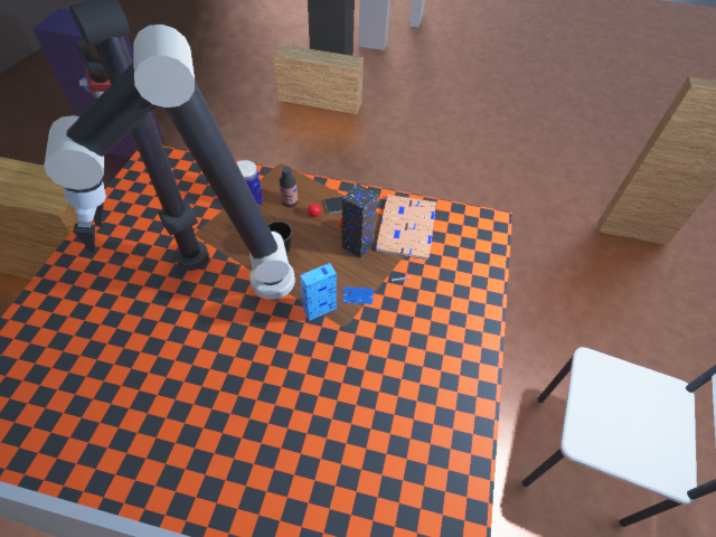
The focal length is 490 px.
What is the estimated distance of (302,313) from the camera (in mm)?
1367

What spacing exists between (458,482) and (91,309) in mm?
1069

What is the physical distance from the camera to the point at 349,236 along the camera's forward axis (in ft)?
4.76

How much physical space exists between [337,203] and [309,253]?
22.7cm

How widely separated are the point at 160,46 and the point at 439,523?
1.08 m

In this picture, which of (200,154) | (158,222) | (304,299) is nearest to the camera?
(200,154)

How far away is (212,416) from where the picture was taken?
3.875 feet

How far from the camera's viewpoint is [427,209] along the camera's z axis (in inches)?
63.50

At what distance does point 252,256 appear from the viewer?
1304 mm

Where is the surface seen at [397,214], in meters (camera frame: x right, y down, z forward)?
(0.130, -0.178, 1.596)

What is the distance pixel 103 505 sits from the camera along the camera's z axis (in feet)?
3.46

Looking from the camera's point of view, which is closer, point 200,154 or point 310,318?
point 200,154

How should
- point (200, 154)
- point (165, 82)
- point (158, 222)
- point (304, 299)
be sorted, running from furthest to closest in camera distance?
point (158, 222) → point (304, 299) → point (200, 154) → point (165, 82)

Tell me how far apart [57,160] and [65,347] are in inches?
23.66

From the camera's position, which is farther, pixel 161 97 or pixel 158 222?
pixel 158 222

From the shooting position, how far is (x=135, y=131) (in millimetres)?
1086

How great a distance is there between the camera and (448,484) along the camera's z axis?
110.4 centimetres

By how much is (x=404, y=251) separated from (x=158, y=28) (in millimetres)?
897

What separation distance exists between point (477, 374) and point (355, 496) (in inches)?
17.16

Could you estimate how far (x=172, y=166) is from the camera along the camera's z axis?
5.644 ft

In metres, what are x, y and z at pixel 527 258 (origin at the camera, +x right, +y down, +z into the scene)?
(0.934, -0.052, 2.680)

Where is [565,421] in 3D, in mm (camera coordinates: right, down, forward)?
(708, 521, 1659)
